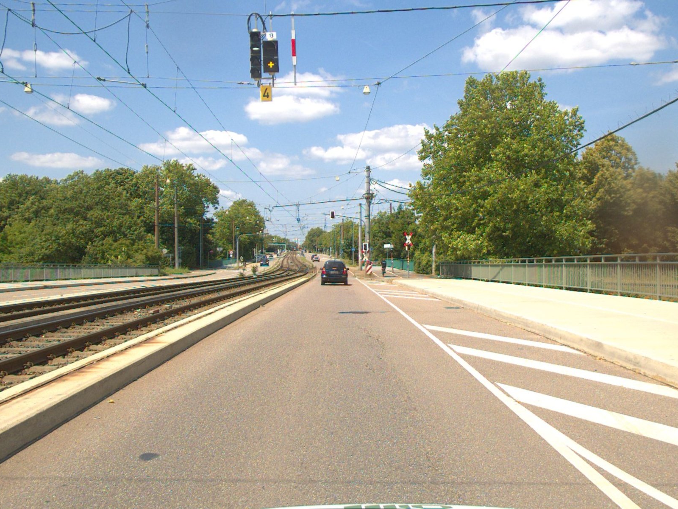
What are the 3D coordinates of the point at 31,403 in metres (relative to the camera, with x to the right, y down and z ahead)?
(-2.70, 1.25, 6.11)

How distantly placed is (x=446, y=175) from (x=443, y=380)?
41637 millimetres

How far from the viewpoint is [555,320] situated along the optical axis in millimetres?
13618

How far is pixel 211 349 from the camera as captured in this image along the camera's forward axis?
441 inches

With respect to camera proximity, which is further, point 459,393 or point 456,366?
point 456,366

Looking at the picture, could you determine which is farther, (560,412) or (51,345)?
(51,345)

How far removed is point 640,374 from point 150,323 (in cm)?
916

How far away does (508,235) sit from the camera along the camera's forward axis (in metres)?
45.6

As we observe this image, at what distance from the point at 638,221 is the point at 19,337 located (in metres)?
56.0

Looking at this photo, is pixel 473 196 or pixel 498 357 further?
pixel 473 196

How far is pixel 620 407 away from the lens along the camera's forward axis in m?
6.94

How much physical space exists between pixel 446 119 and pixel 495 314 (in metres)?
35.2

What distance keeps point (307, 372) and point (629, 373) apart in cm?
423

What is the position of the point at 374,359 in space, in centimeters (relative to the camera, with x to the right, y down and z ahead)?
(53, 150, 1022)

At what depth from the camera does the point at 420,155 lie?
5233 centimetres

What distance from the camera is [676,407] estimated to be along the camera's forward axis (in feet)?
22.5

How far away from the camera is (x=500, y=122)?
4676cm

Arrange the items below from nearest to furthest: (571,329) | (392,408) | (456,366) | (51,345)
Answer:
1. (392,408)
2. (456,366)
3. (51,345)
4. (571,329)

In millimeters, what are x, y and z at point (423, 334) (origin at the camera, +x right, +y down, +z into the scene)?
(1651, 1496, 13364)

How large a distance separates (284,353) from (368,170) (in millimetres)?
58828

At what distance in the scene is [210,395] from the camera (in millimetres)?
7499

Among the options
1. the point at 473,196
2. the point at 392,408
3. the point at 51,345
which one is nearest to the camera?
the point at 392,408

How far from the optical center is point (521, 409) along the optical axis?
676 cm
